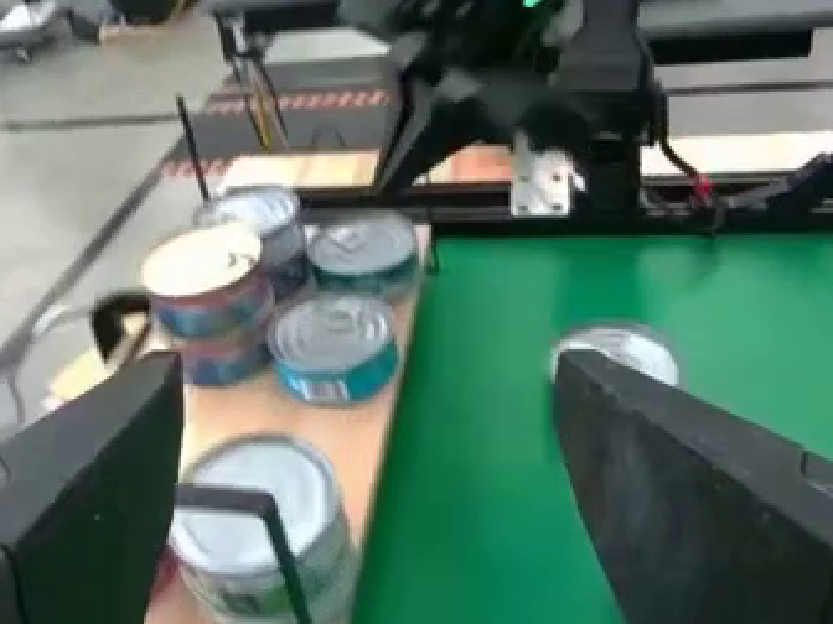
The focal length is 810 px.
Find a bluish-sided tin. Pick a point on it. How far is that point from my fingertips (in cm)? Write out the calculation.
Where the fingertips would meet: pixel (374, 383), depth ≈ 11.0 cm
Bluish-sided tin: pixel (333, 342), depth ≈ 52.7 cm
Ahead = object depth - fingertip depth = 52.7 - 11.0 = 41.7 cm
Right of the fingertips ≈ 1.2 cm
Down from the fingertips ≈ 4.7 cm
Total distance = √(ahead² + right² + down²) = √(41.7² + 1.2² + 4.7²) = 42.0 cm
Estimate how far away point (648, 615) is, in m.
0.083
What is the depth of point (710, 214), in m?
0.663
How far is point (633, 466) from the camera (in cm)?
8.5
